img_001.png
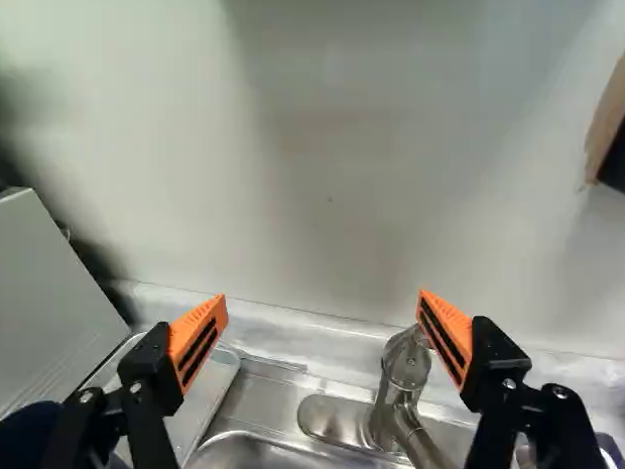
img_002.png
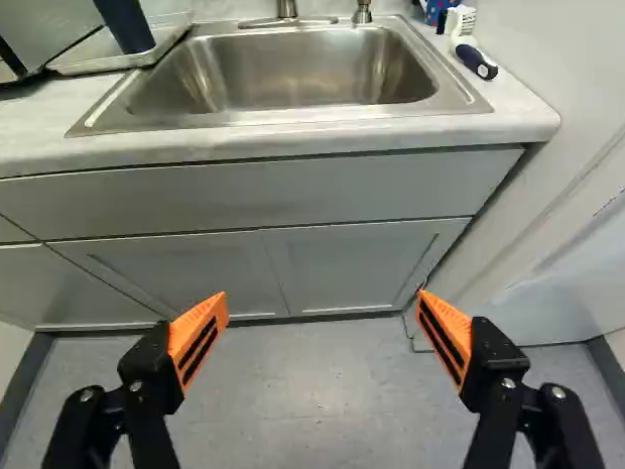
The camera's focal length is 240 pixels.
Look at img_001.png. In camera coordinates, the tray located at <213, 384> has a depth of 15.6 in.
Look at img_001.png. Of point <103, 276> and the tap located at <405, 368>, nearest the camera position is the tap located at <405, 368>.
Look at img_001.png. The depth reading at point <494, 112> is 8.1 in.
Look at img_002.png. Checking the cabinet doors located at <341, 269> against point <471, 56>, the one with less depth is point <471, 56>.
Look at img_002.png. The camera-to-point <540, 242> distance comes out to 14.9 in.
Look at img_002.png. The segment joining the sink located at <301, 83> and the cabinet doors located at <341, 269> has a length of 21.5 in.
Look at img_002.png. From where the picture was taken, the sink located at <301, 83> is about 28.0 in away.
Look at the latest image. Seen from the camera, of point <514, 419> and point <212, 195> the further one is point <212, 195>.
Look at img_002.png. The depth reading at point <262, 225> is 19.2 in.
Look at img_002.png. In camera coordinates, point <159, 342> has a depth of 4.7 in.
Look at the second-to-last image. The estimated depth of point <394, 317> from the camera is 14.2 in.
